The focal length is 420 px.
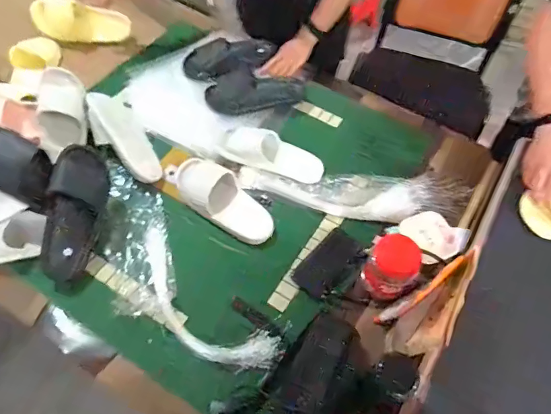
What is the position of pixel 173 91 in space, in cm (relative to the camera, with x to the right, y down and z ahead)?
(-27.8, -31.3, 114.3)

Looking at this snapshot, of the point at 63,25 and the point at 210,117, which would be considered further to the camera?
the point at 63,25

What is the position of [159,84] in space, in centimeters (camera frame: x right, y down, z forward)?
(-31.6, -33.5, 114.8)

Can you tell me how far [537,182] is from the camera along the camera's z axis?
824 mm

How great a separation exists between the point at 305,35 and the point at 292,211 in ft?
1.62

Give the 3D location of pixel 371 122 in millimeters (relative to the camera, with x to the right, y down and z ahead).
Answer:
(260, -230, 1135)

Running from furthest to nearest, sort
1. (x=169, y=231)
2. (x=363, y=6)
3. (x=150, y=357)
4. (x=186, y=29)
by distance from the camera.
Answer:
(x=363, y=6) → (x=186, y=29) → (x=169, y=231) → (x=150, y=357)

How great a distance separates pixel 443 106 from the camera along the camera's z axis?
1571 mm

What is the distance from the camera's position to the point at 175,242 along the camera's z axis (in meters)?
0.92

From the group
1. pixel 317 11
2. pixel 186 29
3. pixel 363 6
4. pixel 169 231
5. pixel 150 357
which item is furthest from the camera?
pixel 363 6

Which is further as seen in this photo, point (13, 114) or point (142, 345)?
point (13, 114)

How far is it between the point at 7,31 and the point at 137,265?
109.4 centimetres

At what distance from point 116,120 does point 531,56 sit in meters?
0.95

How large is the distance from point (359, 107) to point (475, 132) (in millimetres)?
639

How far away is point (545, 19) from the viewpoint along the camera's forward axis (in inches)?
32.84

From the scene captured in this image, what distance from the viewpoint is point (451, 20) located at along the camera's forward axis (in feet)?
6.91

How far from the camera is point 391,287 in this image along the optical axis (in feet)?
2.60

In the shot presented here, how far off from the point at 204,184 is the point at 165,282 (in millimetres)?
258

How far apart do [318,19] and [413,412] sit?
0.93 meters

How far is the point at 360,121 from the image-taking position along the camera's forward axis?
113.9 cm

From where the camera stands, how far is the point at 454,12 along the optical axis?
207.8 centimetres

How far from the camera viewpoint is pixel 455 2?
2069 millimetres

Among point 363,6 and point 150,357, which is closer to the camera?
point 150,357
